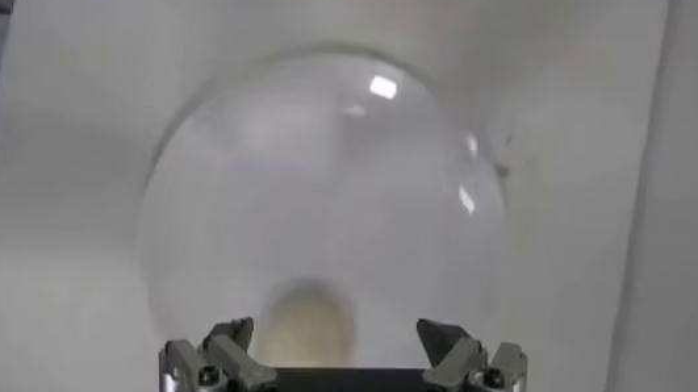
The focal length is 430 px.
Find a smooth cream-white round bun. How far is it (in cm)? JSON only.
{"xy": [306, 333], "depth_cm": 38.2}
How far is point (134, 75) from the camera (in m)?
0.367
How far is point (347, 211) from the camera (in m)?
0.390
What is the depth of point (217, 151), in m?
0.366
